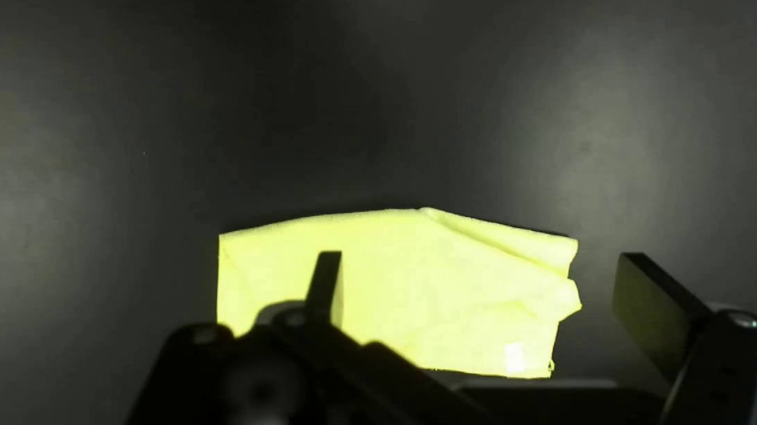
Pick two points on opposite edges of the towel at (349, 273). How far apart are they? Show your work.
Real span ≈ 37.8 cm
Opposite edges: (219, 251), (572, 313)
Apparent span = sqrt((572 - 219)^2 + (313 - 251)^2) = 358 px
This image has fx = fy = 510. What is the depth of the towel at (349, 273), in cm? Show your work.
Depth = focal length * real span / apparent span = 510 * 37.8 / 358 = 53.8 cm
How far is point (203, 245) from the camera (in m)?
0.506
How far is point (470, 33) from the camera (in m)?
0.478
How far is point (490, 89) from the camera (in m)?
0.492
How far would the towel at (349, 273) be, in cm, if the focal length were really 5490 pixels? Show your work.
Depth = focal length * real span / apparent span = 5490 * 37.8 / 358 = 579.7 cm
